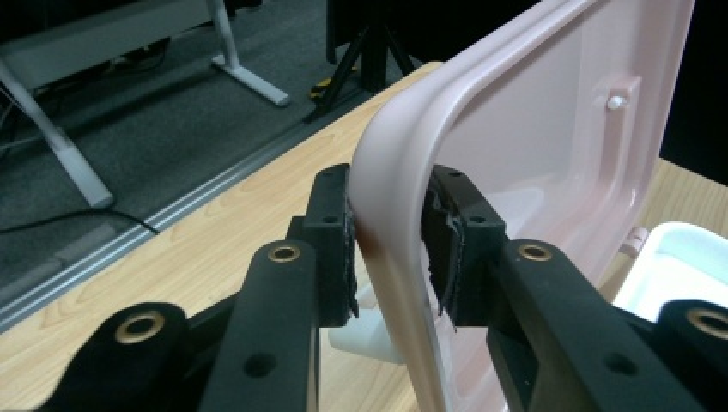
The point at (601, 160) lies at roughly 262 mm from the camera.
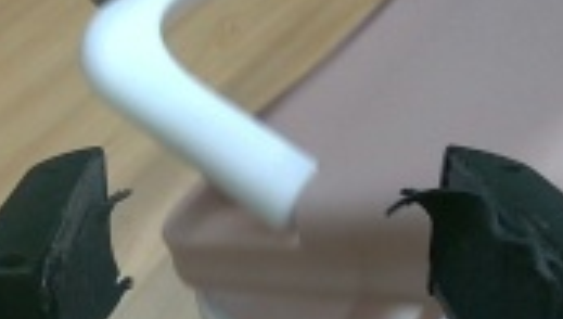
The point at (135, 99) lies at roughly 170 mm from the camera.
